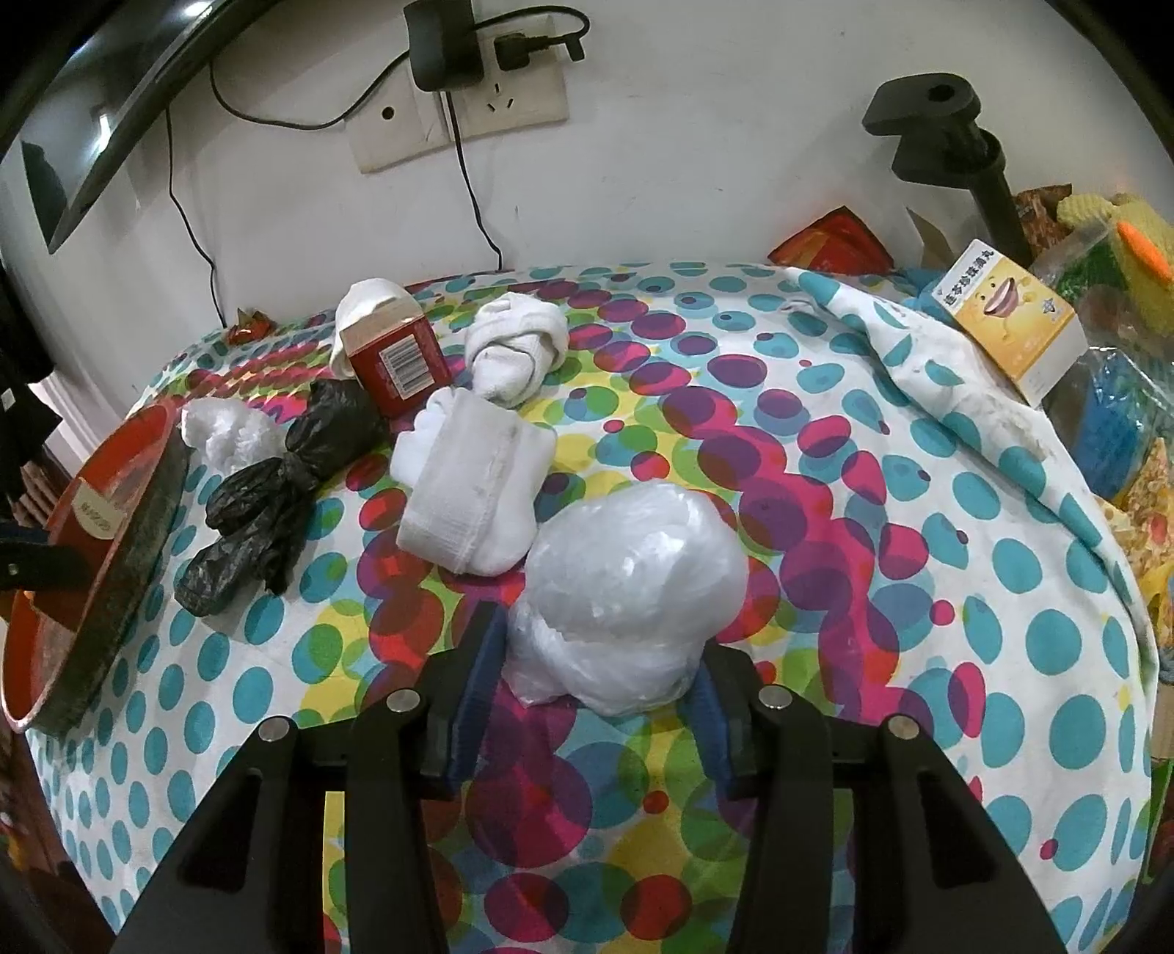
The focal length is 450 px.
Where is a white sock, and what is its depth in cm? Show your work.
Position in the image: (475, 465)
Edge pixels: (447, 568), (484, 400)
Size in pixels = sqrt((484 - 447)**2 + (568 - 400)**2) = 172 px
Physical size ~ 5.4 cm
Depth = focal length * physical size / size in pixels = 450 * 5.4 / 172 = 14.1 cm
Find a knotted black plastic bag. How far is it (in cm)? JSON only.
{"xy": [263, 508], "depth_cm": 16.2}
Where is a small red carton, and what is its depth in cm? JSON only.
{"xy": [393, 349], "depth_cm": 19.6}
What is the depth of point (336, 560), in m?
0.162
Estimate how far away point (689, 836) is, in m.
0.086
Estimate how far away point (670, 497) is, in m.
0.088
